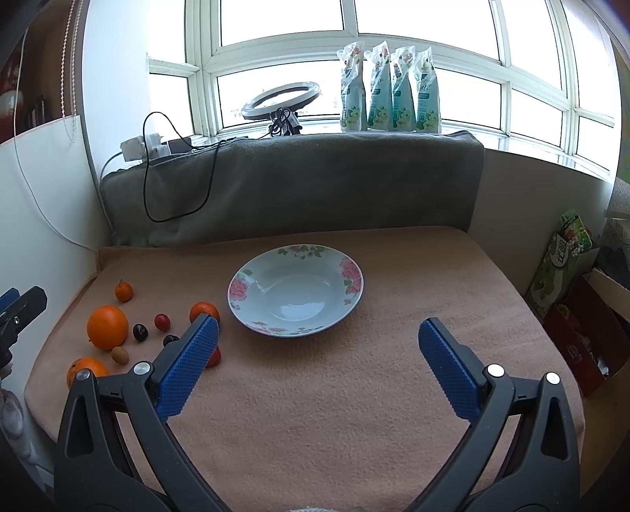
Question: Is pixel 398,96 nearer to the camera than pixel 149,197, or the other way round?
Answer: pixel 149,197

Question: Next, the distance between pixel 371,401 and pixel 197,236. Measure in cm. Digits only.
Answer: 40.5

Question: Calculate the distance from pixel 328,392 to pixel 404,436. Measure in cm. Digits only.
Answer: 8.7

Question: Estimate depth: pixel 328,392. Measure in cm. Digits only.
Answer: 20.7

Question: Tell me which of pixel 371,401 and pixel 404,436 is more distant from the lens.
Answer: pixel 371,401

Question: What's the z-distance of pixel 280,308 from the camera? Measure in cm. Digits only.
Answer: 31.0

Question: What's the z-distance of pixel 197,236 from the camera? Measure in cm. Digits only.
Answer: 43.0

